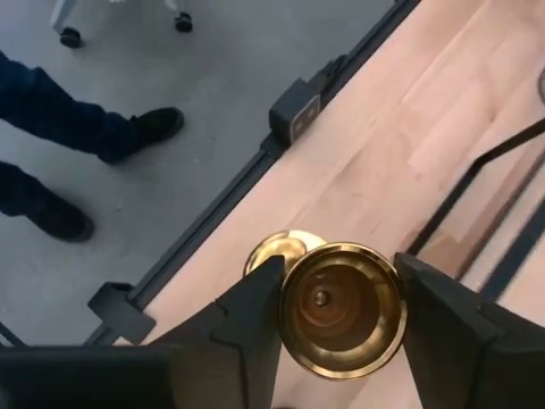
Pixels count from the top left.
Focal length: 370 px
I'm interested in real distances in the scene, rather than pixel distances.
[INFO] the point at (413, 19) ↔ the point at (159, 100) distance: 102.8 cm
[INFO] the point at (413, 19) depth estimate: 41.3 cm
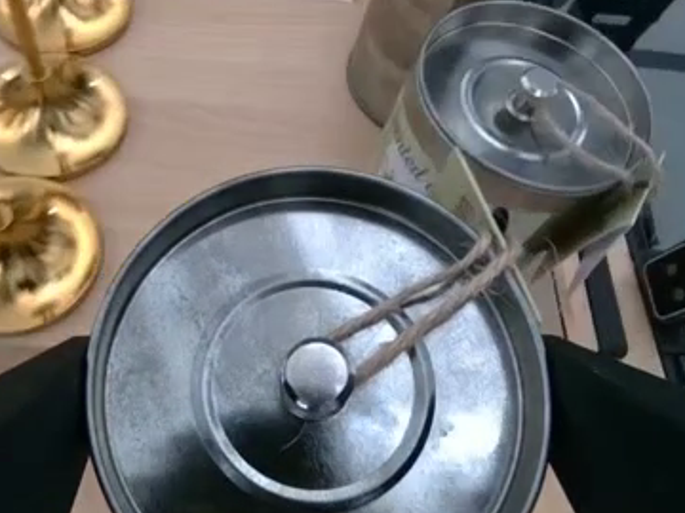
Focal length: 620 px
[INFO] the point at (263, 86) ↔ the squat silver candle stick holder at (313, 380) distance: 22.4 cm
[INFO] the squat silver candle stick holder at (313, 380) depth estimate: 9.5 cm
